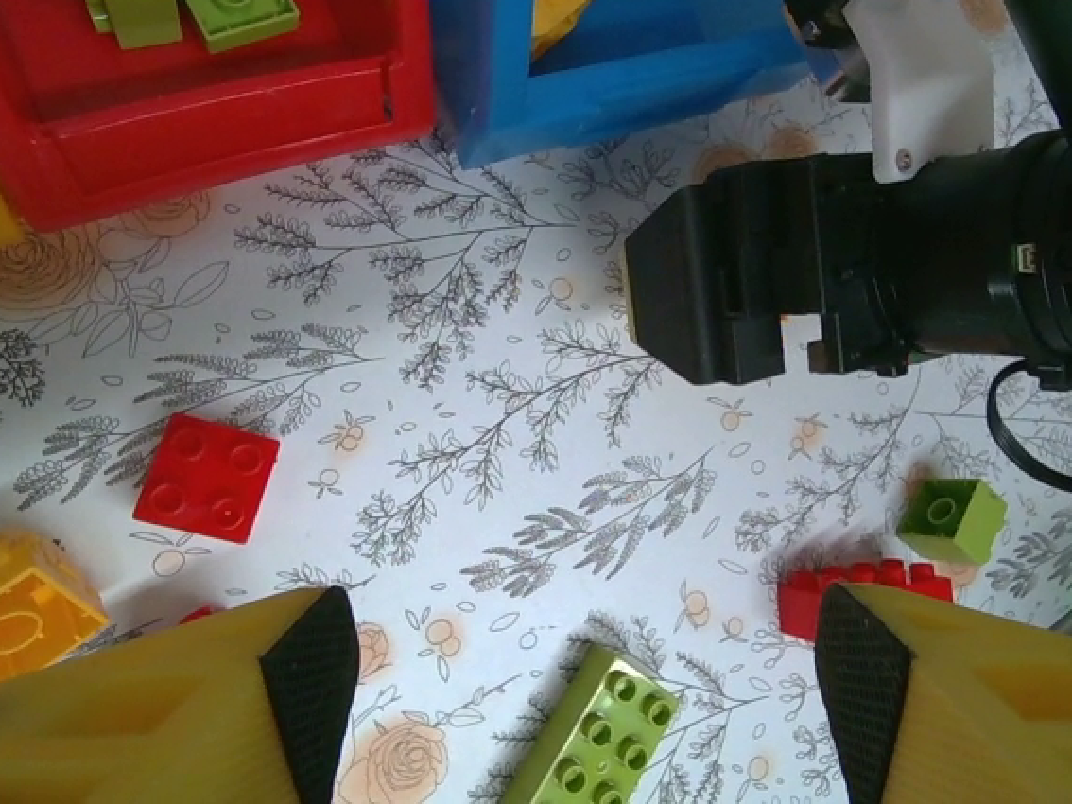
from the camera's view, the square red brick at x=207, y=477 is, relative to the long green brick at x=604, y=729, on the left.
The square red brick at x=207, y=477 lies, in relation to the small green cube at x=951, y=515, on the left side of it in the image.
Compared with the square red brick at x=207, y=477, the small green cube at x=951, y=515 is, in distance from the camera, farther.
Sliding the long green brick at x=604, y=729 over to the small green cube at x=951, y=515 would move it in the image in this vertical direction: up.
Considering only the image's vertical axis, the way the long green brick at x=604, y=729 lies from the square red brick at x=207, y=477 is down.
